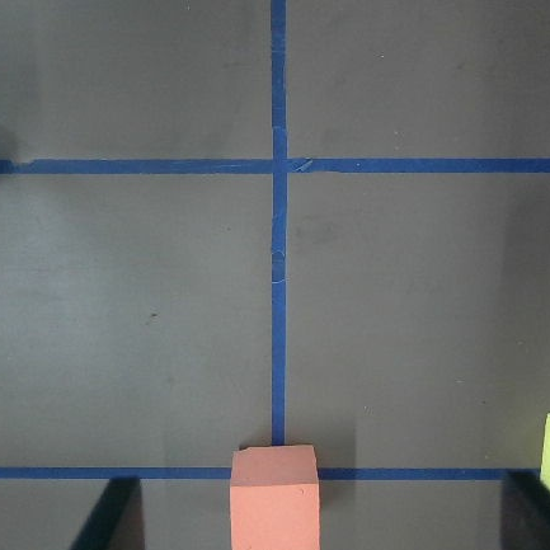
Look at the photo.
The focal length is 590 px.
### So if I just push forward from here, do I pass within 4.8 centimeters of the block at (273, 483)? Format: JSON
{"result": false}

